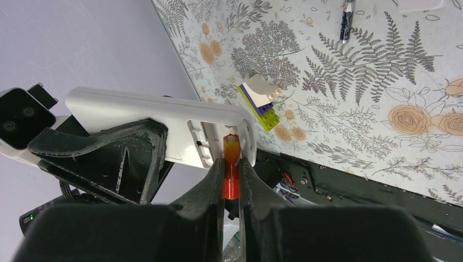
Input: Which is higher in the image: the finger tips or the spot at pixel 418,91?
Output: the spot at pixel 418,91
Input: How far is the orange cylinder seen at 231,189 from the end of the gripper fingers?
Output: approx 1.6 cm
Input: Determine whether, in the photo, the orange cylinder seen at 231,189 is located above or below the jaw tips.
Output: below
